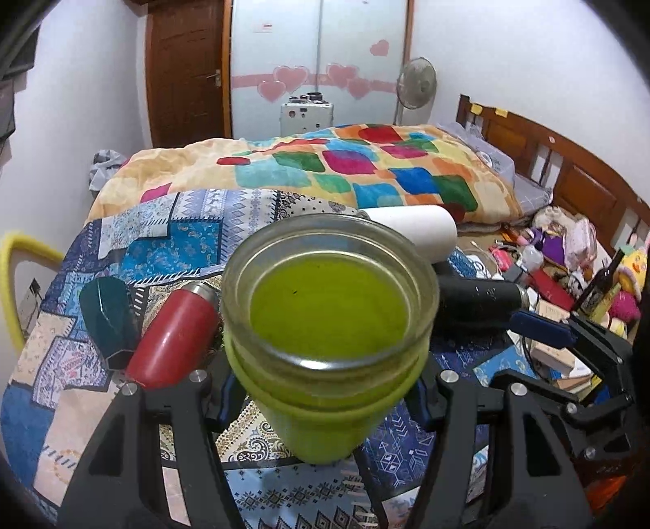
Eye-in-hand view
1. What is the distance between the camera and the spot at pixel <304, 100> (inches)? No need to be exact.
Roughly 60in from the viewpoint.
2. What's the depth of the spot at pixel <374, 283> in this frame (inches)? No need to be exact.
Roughly 3in.
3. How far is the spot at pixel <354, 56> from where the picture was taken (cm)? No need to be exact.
I'd say 154cm.
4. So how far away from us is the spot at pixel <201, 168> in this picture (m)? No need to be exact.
It's 0.56m away.
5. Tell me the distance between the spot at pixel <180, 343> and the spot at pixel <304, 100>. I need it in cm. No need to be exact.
approx 184cm
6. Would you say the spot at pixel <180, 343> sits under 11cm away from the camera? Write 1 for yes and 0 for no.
0
